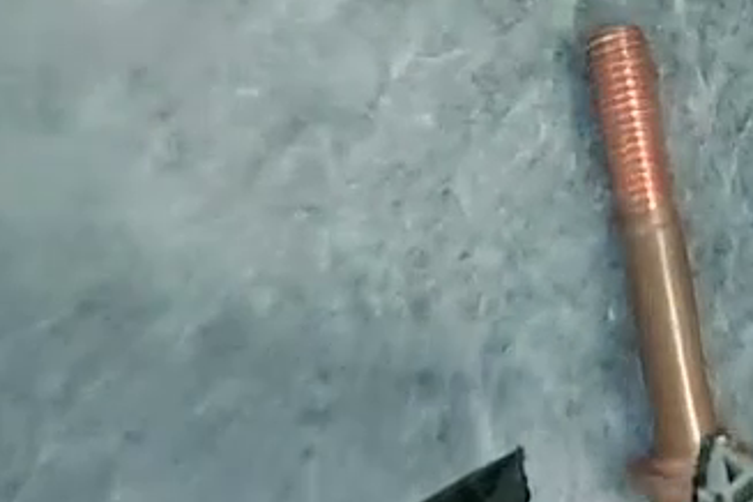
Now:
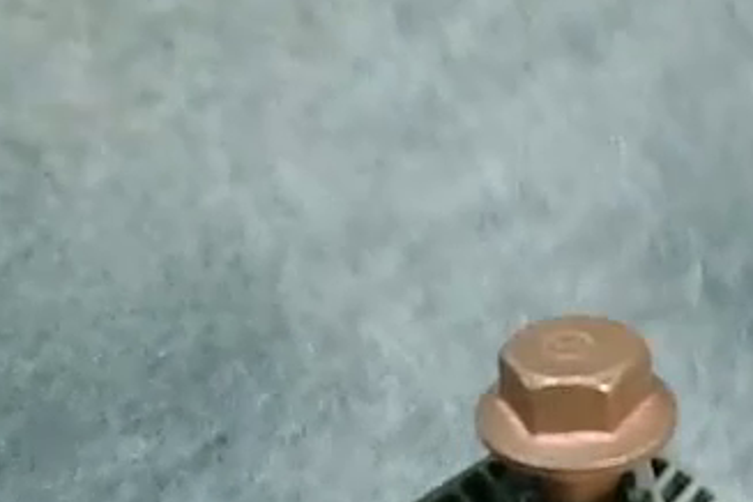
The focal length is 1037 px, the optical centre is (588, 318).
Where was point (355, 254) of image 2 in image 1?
[40, 93]
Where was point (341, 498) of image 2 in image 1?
[159, 449]
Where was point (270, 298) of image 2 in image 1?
out of view
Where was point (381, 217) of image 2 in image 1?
[55, 24]
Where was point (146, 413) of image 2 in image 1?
out of view
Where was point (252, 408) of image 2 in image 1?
out of view
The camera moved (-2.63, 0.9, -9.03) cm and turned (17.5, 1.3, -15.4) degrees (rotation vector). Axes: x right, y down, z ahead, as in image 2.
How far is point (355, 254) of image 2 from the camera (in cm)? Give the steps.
Same point in image 1: (40, 93)
Lens distortion: small
With the camera's turn undone = (40, 93) rotated by (-17.5, -1.3, 15.4) degrees = (68, 272)
Shift in x = 68 − 355 = -287 px
Pixels from centre = 68 − 588 = -520 px
Depth = (focal length × move right − pixels from centre × move ahead) / shift = (1037 × (-2.63) − (-520) × (-9.03)) / (-287) = (-2727.31 − 4695.6) / (-287) = -7422.91 / (-287) = 25.9 cm
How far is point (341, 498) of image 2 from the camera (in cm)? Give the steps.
Same point in image 1: (159, 449)
Lens distortion: small
With the camera's turn undone = (159, 449) rotated by (-17.5, -1.3, 15.4) degrees = (33, 655)
Shift in x = 33 − 341 = -308 px
Pixels from centre = 33 − 588 = -555 px
Depth = (focal length × move right − pixels from centre × move ahead) / shift = (1037 × (-2.63) − (-555) × (-9.03)) / (-308) = (-2727.31 − 5011.65) / (-308) = -7738.96 / (-308) = 25.1 cm
